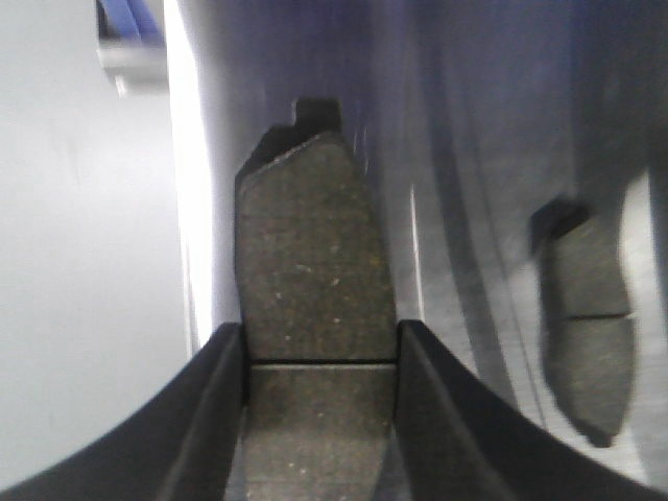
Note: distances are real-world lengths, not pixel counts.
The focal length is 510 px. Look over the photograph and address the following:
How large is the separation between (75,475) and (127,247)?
3.336ft

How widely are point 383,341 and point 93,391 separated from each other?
1040mm

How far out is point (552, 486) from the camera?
0.061m

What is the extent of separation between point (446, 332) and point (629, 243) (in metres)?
0.107

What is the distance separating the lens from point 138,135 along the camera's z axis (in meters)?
1.025

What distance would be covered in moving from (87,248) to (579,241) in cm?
96.1

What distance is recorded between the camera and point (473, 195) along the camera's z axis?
0.894 ft

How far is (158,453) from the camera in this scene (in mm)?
69

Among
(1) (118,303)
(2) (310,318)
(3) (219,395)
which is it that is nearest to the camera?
(3) (219,395)

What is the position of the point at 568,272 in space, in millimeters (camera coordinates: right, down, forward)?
(125, 22, 260)

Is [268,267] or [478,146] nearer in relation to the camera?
[268,267]

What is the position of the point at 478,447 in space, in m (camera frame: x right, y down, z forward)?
(0.022, 0.030, 0.071)

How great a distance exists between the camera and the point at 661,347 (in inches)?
10.14

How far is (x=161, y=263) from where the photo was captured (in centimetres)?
100.0

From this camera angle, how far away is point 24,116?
1.065 meters

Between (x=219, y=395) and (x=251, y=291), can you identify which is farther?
(x=251, y=291)

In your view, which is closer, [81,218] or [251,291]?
[251,291]

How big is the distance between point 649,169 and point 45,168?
41.73 inches

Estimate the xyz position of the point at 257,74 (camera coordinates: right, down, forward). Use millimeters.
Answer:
(-35, -85, 284)

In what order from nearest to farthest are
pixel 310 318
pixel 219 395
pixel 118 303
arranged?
pixel 219 395 → pixel 310 318 → pixel 118 303

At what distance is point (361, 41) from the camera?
0.938 feet

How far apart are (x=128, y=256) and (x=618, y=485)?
104.0 cm

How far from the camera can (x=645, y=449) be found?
251mm
